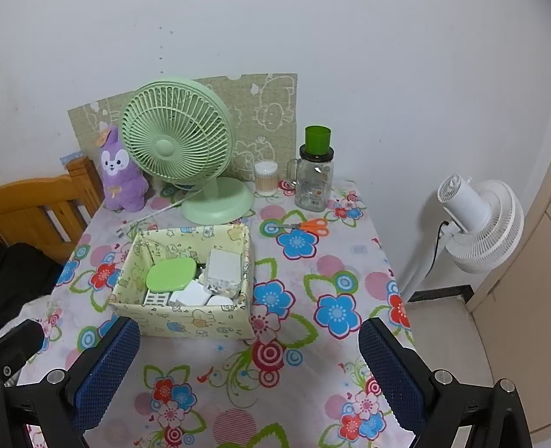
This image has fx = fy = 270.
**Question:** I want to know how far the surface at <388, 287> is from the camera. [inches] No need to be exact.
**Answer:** 18 in

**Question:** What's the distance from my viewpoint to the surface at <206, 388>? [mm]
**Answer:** 318 mm

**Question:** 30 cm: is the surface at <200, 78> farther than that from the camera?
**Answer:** Yep

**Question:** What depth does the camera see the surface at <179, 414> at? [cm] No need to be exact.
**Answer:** 28 cm

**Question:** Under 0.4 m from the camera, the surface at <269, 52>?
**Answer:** Nope

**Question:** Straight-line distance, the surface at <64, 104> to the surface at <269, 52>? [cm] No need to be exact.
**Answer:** 55 cm

